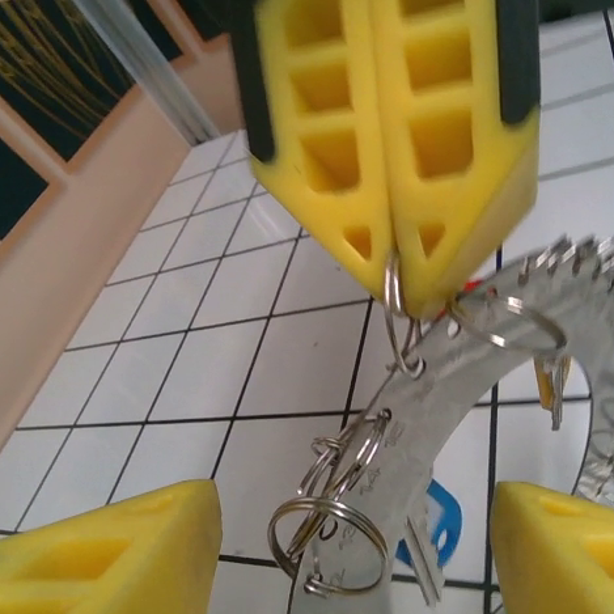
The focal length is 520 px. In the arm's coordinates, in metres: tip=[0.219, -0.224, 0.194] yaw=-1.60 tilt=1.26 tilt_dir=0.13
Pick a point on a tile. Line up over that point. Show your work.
Tile: at (207, 379)
Where the gripper would land: (370, 517)
Offset right in the image ≈ -0.233 m
Offset up in the image ≈ 0.228 m
Image right, in the arm's axes = (cos(yaw), sin(yaw)) = (cos(-1.60), sin(-1.60)) = (-0.029, -1.000)
Image up, in the arm's axes = (-sin(yaw), cos(yaw)) = (1.000, -0.029)
Move = offset right × image right + offset up × image up = -0.233 × (-0.029, -1.000) + 0.228 × (1.000, -0.029) = (0.235, 0.226) m
New position = tip + move = (0.219, -0.224) + (0.235, 0.226) = (0.454, 0.002) m
Length of the move = √(0.235² + 0.226²) = 0.326 m
Already lined up (within 0.02 m)? 0.326 ≥ 0.02, so no
